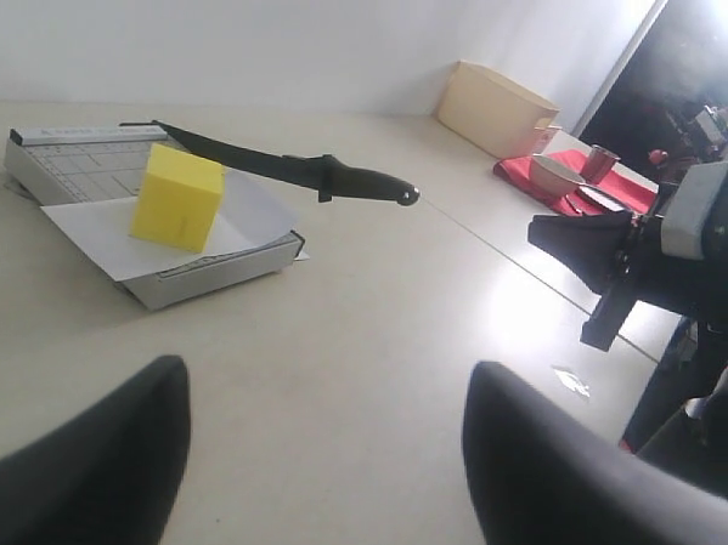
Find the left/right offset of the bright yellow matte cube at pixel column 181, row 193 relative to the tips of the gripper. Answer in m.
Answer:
0.113 meters left
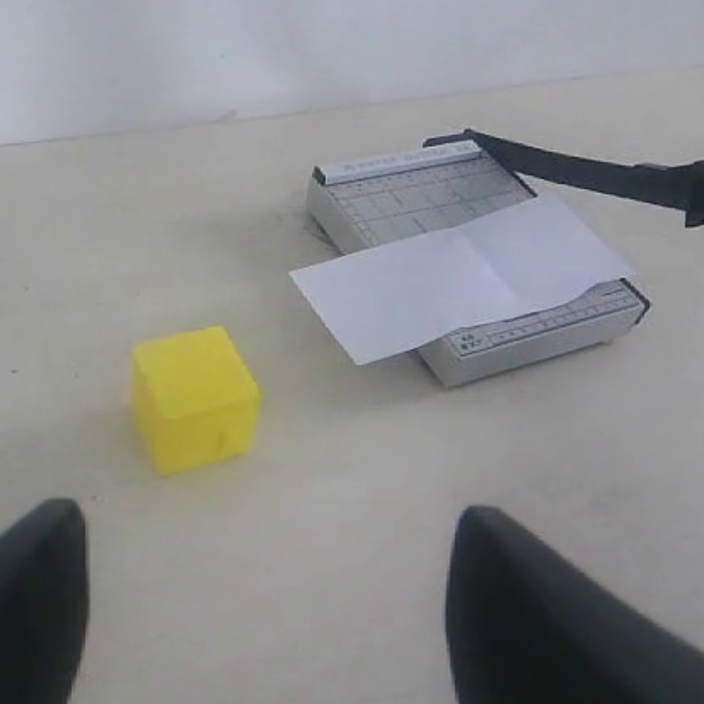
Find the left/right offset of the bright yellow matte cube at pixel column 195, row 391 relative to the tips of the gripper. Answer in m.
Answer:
0.040 meters left
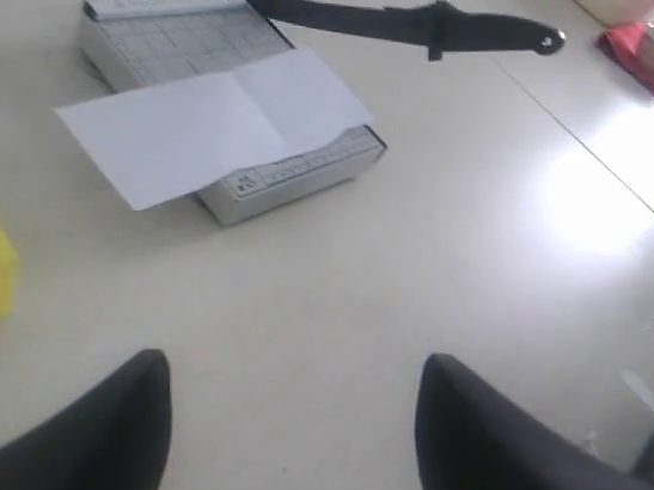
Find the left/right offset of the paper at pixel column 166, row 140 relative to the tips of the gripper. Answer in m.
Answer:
0.090 meters left
